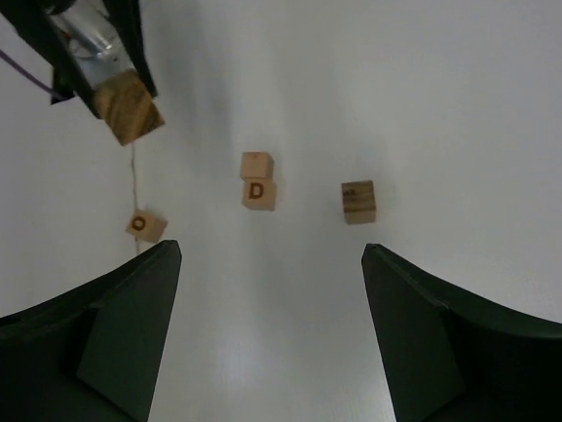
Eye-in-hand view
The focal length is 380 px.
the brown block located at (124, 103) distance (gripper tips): 134mm
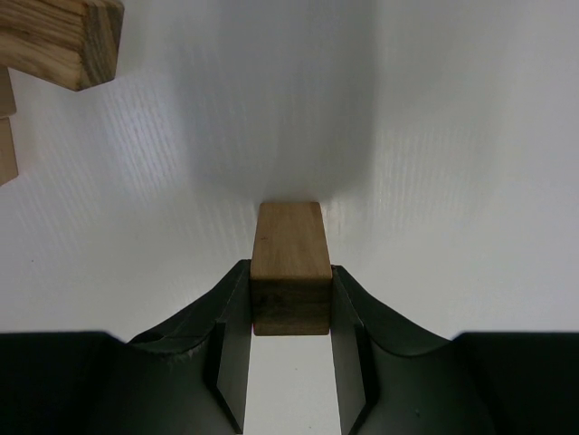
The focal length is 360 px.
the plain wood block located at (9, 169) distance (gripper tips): 137mm
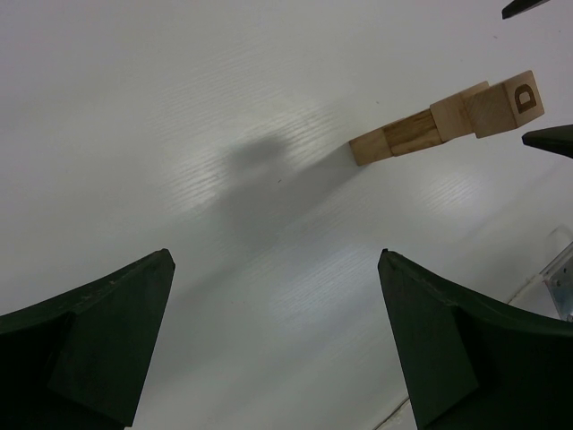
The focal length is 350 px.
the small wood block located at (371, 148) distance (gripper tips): 233mm
